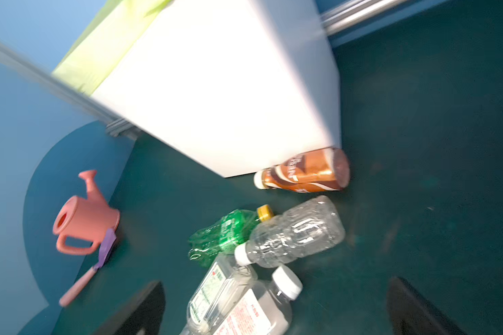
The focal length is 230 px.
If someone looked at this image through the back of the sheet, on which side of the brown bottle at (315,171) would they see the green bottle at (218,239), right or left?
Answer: Right
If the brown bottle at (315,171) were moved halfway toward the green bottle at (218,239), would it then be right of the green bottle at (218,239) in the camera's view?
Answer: Yes
